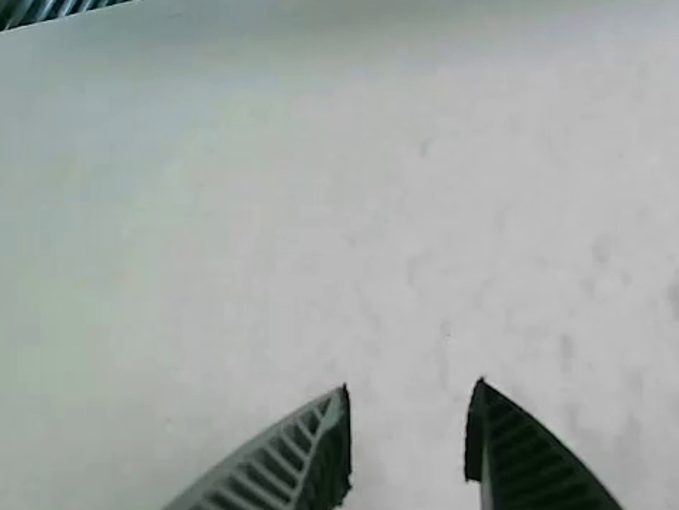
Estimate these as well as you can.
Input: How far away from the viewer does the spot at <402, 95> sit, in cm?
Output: The depth is 28.8 cm.
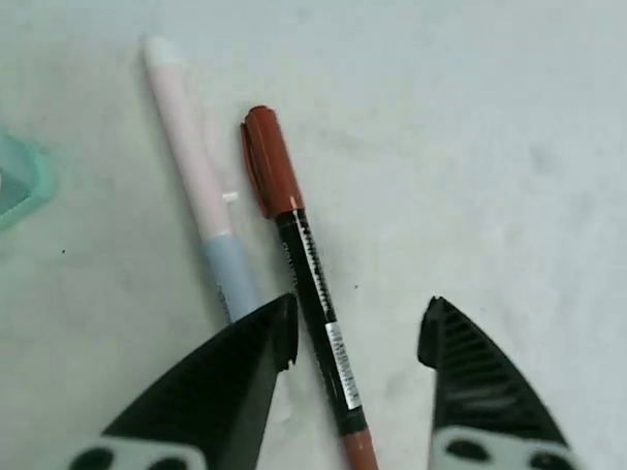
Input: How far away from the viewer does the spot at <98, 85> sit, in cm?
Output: The depth is 18.0 cm.
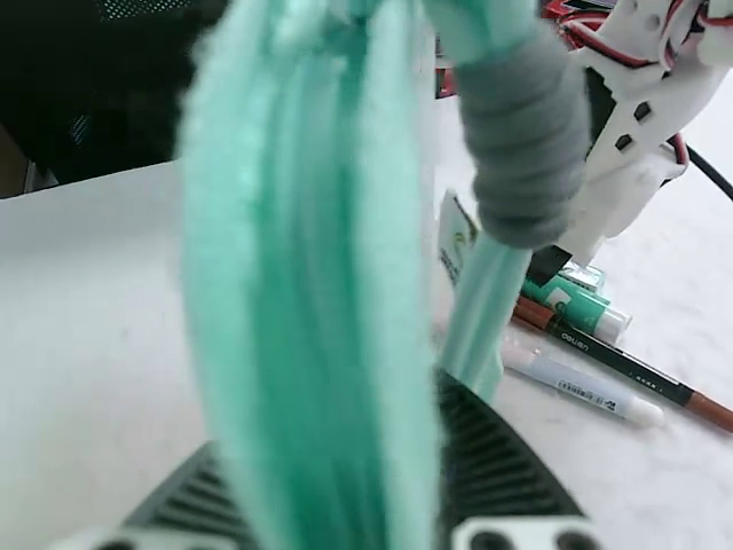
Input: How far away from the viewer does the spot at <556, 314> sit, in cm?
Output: The depth is 29.4 cm.
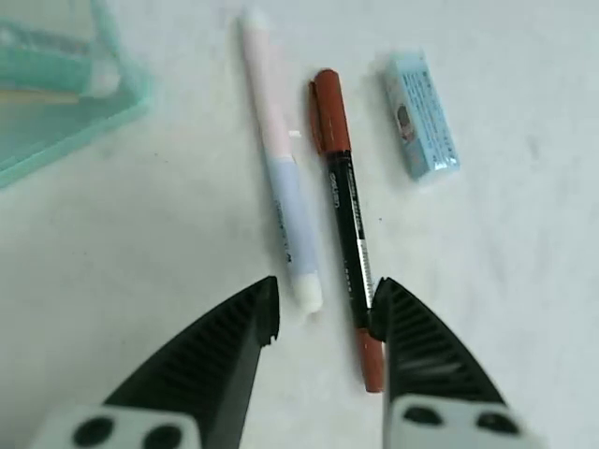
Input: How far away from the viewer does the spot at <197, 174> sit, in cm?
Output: The depth is 18.9 cm.
